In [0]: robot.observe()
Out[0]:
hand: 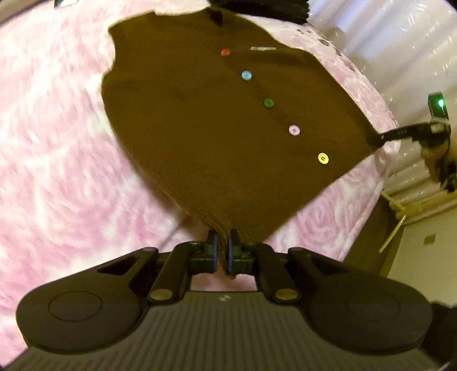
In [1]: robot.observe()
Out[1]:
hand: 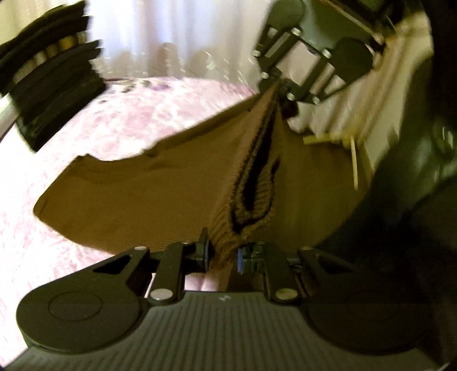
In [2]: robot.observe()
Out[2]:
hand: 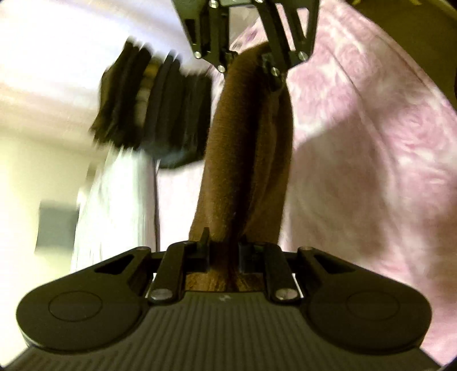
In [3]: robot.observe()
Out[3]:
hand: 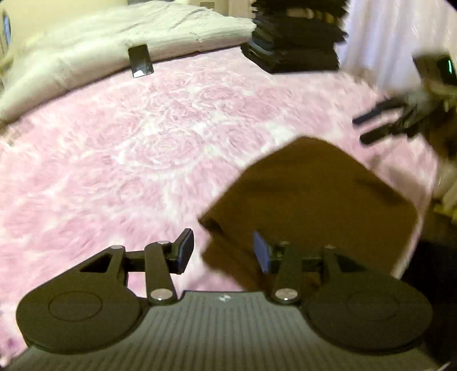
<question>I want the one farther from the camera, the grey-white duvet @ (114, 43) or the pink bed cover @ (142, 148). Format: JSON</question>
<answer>{"result": "grey-white duvet"}</answer>
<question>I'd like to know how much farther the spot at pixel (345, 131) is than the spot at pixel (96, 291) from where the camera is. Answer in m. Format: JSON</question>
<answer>{"result_m": 0.381}</answer>
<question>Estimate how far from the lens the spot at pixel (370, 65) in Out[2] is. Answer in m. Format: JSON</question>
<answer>{"result_m": 0.297}</answer>
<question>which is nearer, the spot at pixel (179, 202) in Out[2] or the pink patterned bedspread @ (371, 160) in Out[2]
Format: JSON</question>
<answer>{"result": "pink patterned bedspread @ (371, 160) in Out[2]"}</answer>
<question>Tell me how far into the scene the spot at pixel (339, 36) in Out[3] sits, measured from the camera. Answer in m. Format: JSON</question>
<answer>{"result_m": 0.581}</answer>
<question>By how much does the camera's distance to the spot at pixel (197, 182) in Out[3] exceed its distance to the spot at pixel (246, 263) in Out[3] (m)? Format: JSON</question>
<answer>{"result_m": 0.091}</answer>
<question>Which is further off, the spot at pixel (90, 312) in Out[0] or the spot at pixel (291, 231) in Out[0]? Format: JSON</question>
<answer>{"result": "spot at pixel (291, 231) in Out[0]"}</answer>
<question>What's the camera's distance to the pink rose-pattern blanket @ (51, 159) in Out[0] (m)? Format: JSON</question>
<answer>{"result_m": 0.206}</answer>
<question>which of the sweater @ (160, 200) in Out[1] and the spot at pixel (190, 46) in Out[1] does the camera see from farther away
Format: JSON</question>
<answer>{"result": "spot at pixel (190, 46) in Out[1]"}</answer>
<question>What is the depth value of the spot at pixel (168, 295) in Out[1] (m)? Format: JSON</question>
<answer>{"result_m": 0.060}</answer>
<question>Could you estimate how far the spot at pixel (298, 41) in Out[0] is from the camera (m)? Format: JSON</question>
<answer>{"result_m": 0.508}</answer>
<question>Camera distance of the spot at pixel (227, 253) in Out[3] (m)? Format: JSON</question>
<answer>{"result_m": 0.250}</answer>
